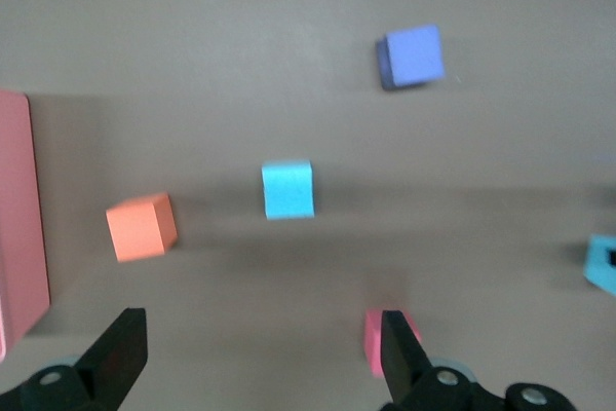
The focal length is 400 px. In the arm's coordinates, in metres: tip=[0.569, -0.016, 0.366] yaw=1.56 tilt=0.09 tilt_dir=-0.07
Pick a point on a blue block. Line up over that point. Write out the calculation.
Blue block: pixel (285, 179)
Going straight down, the gripper lands at: (283, 175)
Gap right in the picture ≈ 0.003 m
Gap up in the picture ≈ -0.005 m
Picture right, in the arm's axes = (cos(yaw), sin(yaw)) = (cos(1.56), sin(1.56)) = (0.011, 1.000)
Picture up, in the arm's axes = (-sin(yaw), cos(yaw)) = (-1.000, 0.011)
Move = gap right × picture right + gap up × picture up = 0.003 × (0.011, 1.000) + (-0.005) × (-1.000, 0.011) = (0.005, 0.003) m
Target = tip + move = (0.569, -0.016) + (0.005, 0.003) = (0.574, -0.013) m
Length of the move = √(0.005² + 0.003²) = 0.006 m
Lined up to begin with (within 0.02 m)? 0.006 < 0.02, so yes
